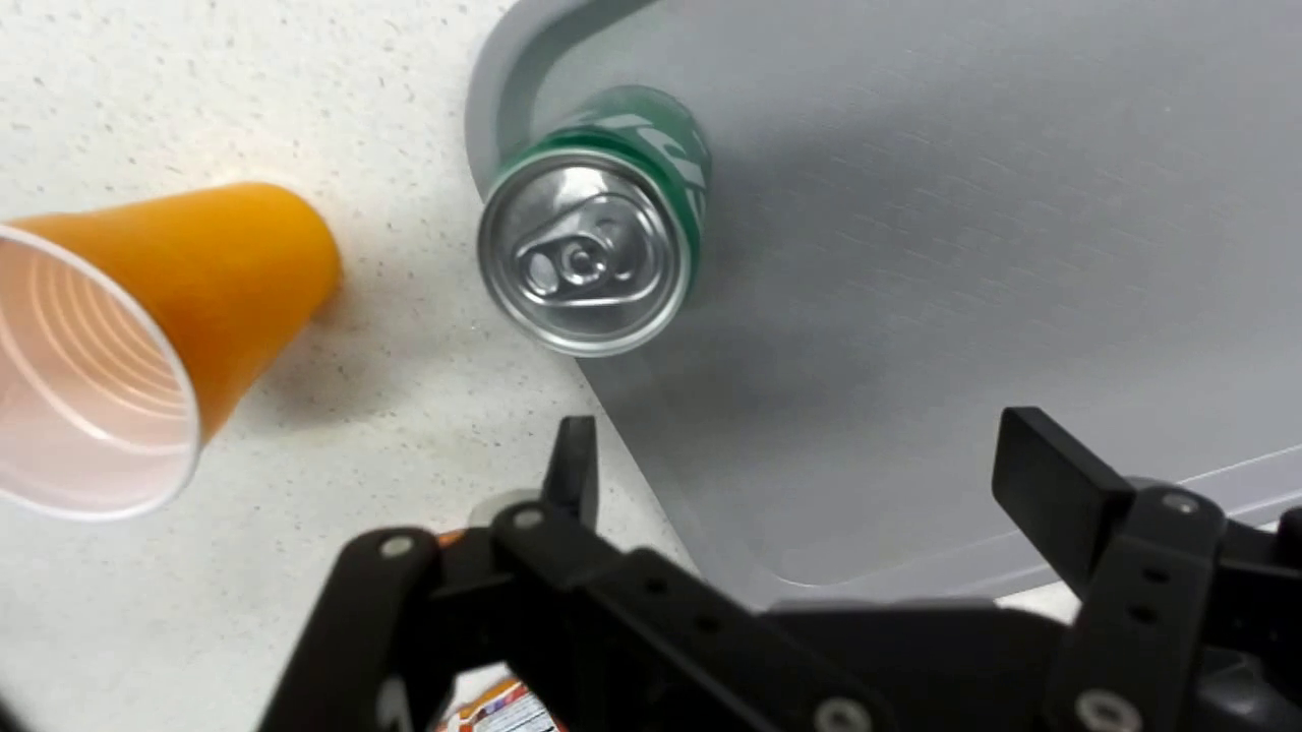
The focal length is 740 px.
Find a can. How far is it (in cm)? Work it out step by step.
Location: (594, 209)
Edges: (485, 206), (700, 232)
Span in pixels = √((700 − 485)² + (232 − 206)²) = 217 px
Real span ≈ 5.3 cm
Depth = focal length × real span / span in pixels = 740 × 5.3 / 217 = 18.1 cm
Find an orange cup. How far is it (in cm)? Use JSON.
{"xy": [160, 291], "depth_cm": 19.8}
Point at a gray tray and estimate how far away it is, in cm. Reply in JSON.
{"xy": [1005, 222], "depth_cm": 27.5}
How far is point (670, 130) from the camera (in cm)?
21.5
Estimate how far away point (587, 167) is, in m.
0.174
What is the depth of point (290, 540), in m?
0.377
